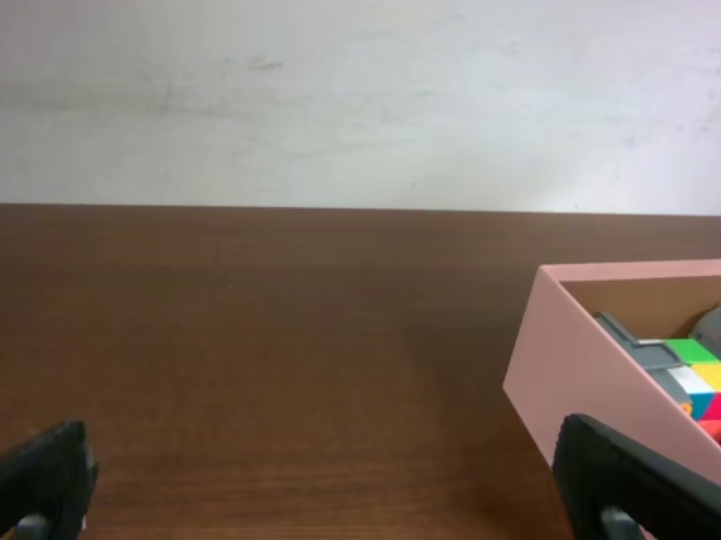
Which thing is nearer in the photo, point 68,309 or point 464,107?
point 68,309

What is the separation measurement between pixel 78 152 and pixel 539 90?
543mm

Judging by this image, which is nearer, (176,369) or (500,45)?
(176,369)

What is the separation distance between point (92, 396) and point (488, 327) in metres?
0.312

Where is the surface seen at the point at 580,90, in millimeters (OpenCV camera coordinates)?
(254, -208, 580)

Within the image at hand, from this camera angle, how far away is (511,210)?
64.9cm

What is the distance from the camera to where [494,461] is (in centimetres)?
30.3

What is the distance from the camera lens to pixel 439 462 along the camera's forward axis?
0.298 m

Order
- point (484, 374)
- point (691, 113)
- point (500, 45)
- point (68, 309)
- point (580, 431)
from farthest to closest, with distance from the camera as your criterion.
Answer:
point (691, 113) → point (500, 45) → point (68, 309) → point (484, 374) → point (580, 431)

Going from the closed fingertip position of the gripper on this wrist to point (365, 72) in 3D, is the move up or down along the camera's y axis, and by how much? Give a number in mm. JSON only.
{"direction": "up", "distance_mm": 254}

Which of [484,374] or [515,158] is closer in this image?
[484,374]

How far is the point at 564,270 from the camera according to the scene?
1.023 ft

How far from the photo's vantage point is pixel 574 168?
0.627 m

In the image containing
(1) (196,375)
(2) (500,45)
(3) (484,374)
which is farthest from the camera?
(2) (500,45)

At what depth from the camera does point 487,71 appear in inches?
21.95

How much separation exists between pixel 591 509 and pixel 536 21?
1.864ft

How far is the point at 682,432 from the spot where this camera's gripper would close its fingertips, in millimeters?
183

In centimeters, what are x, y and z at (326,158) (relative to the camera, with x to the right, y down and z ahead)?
(-4.2, -13.5, 58.7)

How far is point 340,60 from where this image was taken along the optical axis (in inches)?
21.03

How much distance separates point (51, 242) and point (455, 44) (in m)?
0.486

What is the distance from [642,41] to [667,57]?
0.039 m

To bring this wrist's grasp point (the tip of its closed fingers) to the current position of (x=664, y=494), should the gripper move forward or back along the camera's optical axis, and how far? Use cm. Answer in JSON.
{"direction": "back", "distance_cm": 2.6}

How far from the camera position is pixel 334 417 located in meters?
0.322

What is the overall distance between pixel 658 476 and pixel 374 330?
0.339 m

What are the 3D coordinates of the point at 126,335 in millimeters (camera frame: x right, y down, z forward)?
(-188, 52, 379)

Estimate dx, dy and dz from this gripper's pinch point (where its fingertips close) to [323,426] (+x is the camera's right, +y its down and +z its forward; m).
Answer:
(-0.017, 0.068, 0.220)

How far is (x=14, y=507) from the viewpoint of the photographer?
2.72 inches
